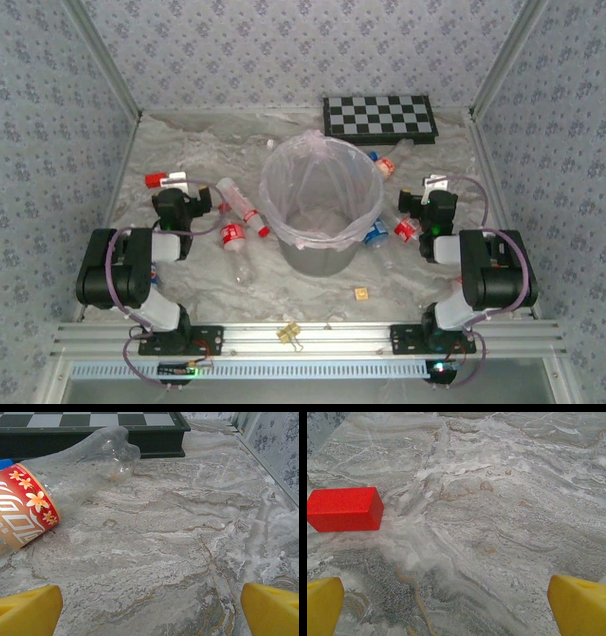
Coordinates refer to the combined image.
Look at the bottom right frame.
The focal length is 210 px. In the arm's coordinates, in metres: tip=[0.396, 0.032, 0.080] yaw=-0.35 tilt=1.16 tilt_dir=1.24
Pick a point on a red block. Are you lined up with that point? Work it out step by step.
Red block: pixel (342, 509)
Spot straight below the gripper: (448, 621)
Offset right in the image ≈ -0.087 m
Offset up in the image ≈ 0.078 m
Image right, in the arm's axes = (cos(yaw), sin(yaw)) = (cos(-0.35), sin(-0.35)) = (0.939, -0.343)
Image up, in the arm's axes = (-sin(yaw), cos(yaw)) = (0.343, 0.939)
Move = offset right · image right + offset up · image up = -0.087 · (0.939, -0.343) + 0.078 · (0.343, 0.939) = (-0.055, 0.103) m
Target = tip + move = (0.396, 0.032) + (-0.055, 0.103) = (0.341, 0.135) m
Distance to move = √((-0.055)² + 0.103²) = 0.117 m
Lined up (within 0.02 m)? 0.117 ≥ 0.02, so no
